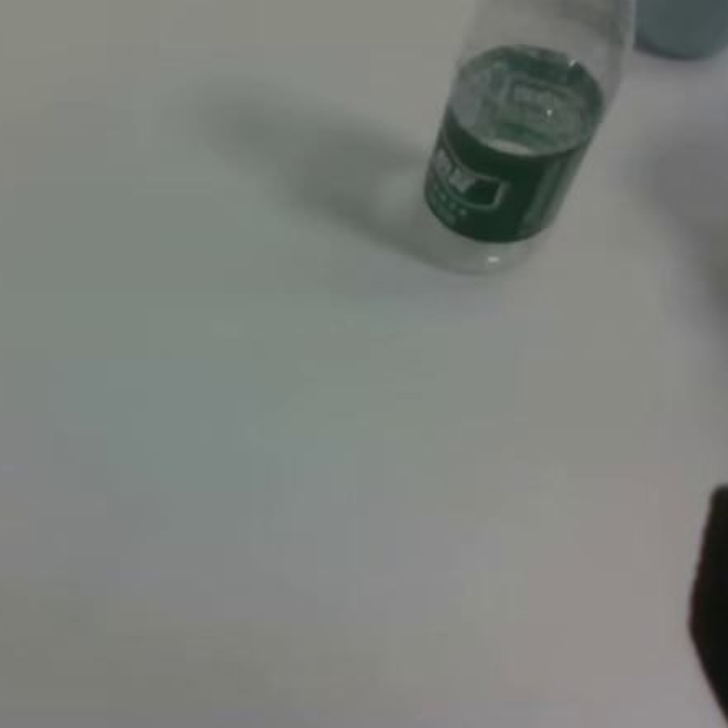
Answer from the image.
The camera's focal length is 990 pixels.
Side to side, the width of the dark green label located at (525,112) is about five centimetres.
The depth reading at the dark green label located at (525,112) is thirty-four centimetres.
